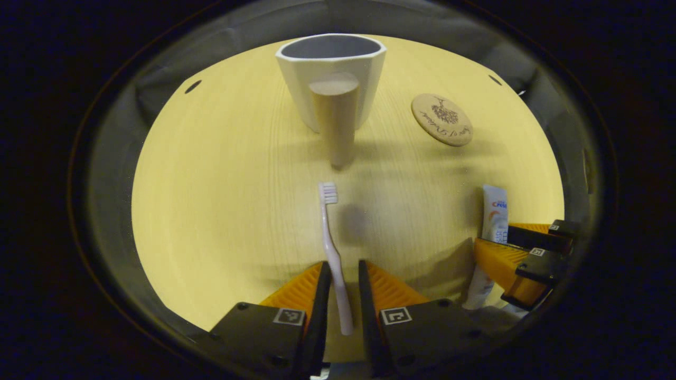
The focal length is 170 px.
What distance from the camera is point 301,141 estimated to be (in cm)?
16.2

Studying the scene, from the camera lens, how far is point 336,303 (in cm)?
12.5

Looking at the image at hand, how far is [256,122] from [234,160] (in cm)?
6.0

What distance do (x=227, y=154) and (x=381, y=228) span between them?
19.1cm

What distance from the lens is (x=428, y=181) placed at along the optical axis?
15.4 cm

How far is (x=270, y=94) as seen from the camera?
0.586ft

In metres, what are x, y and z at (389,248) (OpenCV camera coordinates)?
(0.046, 0.056, 0.143)

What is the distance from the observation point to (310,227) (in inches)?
5.77

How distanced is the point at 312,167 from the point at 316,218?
0.06 m

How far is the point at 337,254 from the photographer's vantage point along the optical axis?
0.14 meters

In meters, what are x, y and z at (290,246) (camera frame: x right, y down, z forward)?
(-0.044, 0.053, 0.143)

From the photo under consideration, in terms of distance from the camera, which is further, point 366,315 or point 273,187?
point 273,187

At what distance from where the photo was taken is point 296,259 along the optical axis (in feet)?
0.46

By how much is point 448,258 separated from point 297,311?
0.510 ft

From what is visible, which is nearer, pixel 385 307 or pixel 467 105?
pixel 385 307

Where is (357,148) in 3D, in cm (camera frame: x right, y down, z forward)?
(1.8, -5.2, 16.0)

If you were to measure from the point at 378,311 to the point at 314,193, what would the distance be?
118 mm

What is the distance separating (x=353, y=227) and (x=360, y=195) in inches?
1.34

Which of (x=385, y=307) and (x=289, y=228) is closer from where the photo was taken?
(x=385, y=307)

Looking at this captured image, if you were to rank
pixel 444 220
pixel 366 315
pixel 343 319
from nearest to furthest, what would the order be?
pixel 366 315 < pixel 343 319 < pixel 444 220

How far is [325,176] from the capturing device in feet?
0.51

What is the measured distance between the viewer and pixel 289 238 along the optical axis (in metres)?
0.14

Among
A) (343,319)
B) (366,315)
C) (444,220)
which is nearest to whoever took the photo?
(366,315)
